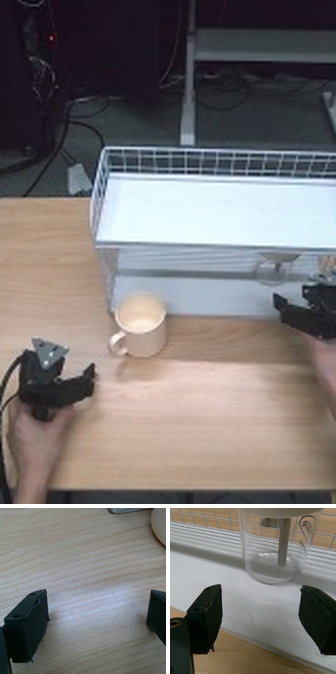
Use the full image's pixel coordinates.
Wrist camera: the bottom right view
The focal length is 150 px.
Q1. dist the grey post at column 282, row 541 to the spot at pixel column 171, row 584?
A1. 14.5 centimeters

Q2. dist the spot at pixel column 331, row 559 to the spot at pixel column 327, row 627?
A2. 14.9 centimeters

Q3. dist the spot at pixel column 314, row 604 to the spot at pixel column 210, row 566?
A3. 15.2 centimeters

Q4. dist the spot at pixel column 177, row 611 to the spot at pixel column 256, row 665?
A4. 10.4 centimeters

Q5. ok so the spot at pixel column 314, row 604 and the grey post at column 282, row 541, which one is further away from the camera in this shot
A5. The grey post at column 282, row 541

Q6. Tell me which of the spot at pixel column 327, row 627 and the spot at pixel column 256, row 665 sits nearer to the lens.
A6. The spot at pixel column 327, row 627

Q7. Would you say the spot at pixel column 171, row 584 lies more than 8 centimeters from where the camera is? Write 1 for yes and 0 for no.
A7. 1

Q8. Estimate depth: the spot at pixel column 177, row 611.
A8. 16.7 centimeters

